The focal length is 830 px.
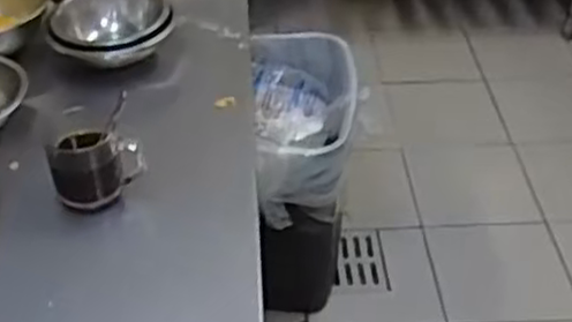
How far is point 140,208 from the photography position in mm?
898

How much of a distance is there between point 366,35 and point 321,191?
121.7 centimetres

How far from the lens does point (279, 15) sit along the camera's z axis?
2.72m

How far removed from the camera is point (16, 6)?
121.9 centimetres

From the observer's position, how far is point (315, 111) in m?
1.76

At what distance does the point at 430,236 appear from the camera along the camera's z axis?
215.2 cm

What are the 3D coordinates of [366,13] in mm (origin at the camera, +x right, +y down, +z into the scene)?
(264, -490, 2768)

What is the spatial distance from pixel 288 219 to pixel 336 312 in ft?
1.13

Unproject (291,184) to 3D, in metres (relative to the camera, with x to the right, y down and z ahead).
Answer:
(0.009, 0.045, 1.600)

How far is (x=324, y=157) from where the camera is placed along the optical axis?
1565 millimetres

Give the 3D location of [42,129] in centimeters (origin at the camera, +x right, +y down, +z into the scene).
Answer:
(-30.6, -3.9, 101.5)

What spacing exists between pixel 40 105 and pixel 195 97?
22.5 cm

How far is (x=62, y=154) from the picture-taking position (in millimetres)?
840

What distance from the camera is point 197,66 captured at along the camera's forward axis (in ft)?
3.87

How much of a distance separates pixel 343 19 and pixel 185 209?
1947 millimetres

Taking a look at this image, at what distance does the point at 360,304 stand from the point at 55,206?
1.13 metres

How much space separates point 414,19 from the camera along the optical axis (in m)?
2.84
